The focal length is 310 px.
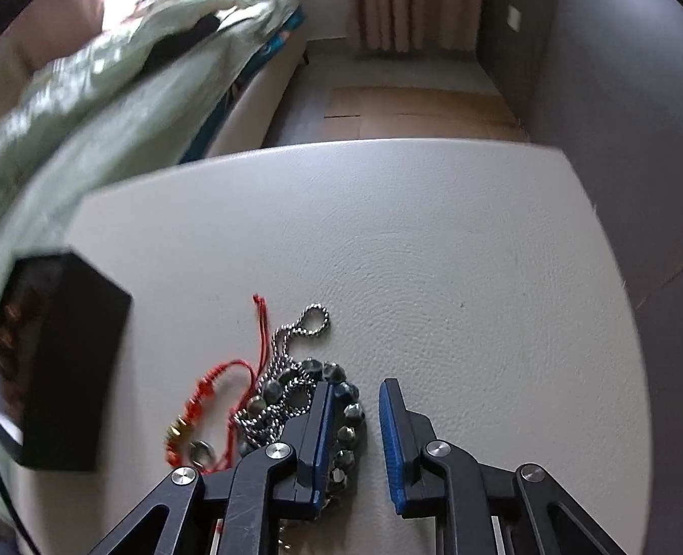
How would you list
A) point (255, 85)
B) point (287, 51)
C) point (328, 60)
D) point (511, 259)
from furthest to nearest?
point (328, 60) > point (287, 51) > point (255, 85) > point (511, 259)

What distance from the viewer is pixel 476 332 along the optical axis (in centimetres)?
12.6

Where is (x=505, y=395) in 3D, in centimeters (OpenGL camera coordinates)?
(6.9, -4.8, -11.0)

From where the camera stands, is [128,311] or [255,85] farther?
[255,85]

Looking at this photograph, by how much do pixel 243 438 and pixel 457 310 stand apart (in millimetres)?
110

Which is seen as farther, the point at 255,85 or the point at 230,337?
the point at 255,85

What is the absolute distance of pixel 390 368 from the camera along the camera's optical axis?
0.12 meters

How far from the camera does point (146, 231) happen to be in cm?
18.9

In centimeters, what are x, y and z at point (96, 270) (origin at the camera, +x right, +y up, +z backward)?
(-13.4, 0.8, -13.2)

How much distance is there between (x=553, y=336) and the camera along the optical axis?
11.8 cm

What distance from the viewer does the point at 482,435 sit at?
0.10m

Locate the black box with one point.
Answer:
(71, 364)

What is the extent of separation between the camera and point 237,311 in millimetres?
148

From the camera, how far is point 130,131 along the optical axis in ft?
1.04

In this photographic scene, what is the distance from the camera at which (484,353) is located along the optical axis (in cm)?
12.1

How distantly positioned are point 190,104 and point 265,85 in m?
0.43

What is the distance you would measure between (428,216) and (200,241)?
0.13 meters

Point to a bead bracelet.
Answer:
(349, 419)

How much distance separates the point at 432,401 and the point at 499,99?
4.192 feet
